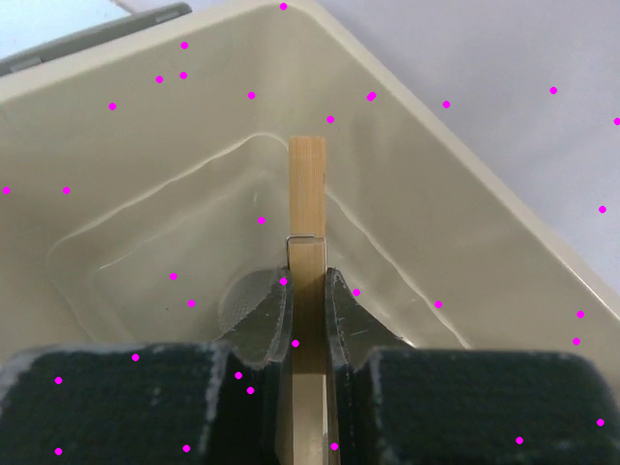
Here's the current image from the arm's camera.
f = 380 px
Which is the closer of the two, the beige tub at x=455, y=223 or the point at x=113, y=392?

point at x=113, y=392

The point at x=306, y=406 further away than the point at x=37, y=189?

No.

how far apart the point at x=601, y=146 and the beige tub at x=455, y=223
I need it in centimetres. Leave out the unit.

11.3

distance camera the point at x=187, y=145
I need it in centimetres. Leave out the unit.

24.2

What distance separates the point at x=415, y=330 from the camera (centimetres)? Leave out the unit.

27.8

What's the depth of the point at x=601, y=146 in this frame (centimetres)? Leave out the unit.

23.4

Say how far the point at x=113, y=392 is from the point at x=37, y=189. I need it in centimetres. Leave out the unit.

19.7

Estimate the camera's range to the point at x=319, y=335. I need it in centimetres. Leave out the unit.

12.7

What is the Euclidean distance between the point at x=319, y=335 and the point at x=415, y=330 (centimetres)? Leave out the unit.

17.2

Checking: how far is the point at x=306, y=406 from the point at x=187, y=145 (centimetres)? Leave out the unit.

18.1

